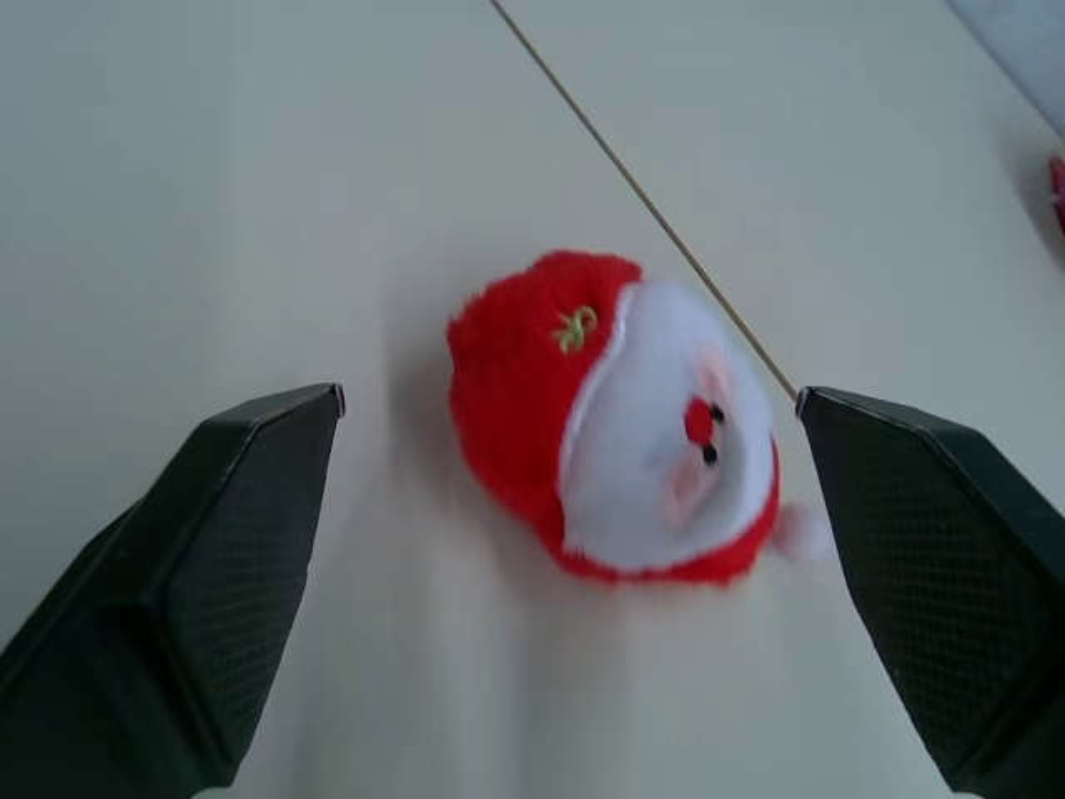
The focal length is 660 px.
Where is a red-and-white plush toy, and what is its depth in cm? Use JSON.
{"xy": [611, 415], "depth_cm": 12.7}
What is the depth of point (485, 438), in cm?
13.3
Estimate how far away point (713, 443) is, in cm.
13.1
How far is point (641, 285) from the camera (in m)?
0.139
